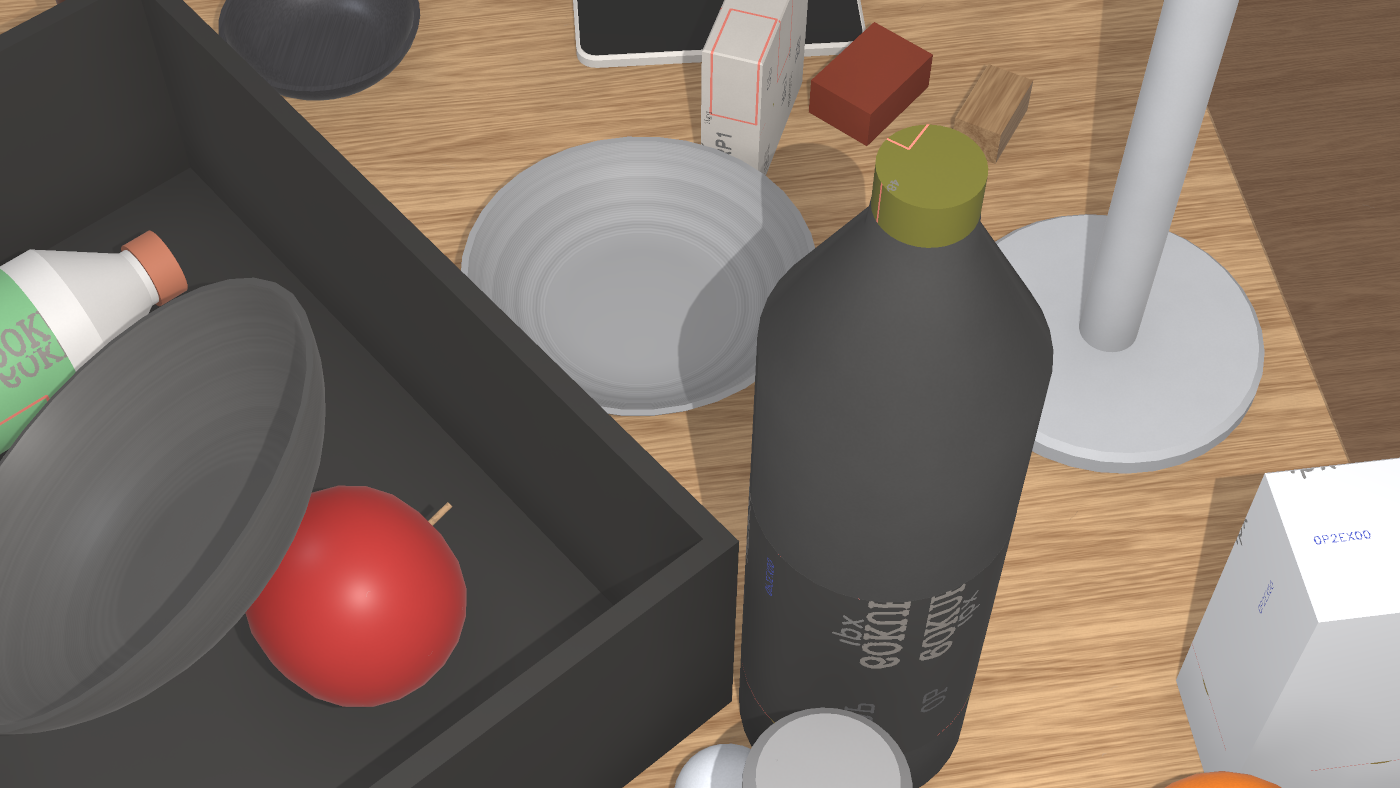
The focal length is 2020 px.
Judging from the image, how far is the bottle at (889, 455) from the box at (752, 77) in centimeters? Tell me briefly.
Around 34.0cm, point to point.
which is deeper the box at (752, 77) or the bottle at (889, 455)
Tell me briefly.
The box is more distant.
What's the distance from my viewpoint to point (0, 42) in centimeters? Tell me briefly.
Maybe 82.8cm.
Find the distance between the bowl at (639, 267) and point (39, 198). (Unit: centimeters) Tell me briefly.
The distance is about 26.6cm.
Distance from point (723, 117) to point (1206, 576) in centimeters? Tell me briefly.
roughly 28.9cm
Compare the depth of point (374, 64) and point (1206, 576); which is closer to the camera? Tell me briefly.
Point (1206, 576) is nearer.
Find the depth of point (723, 117). (Unit: centimeters) Tell me briefly.
90.2cm, roughly.
Can you estimate how far point (0, 42) is from point (374, 64) in centimeters? Tell me briefly.
About 20.2cm, straight-line.
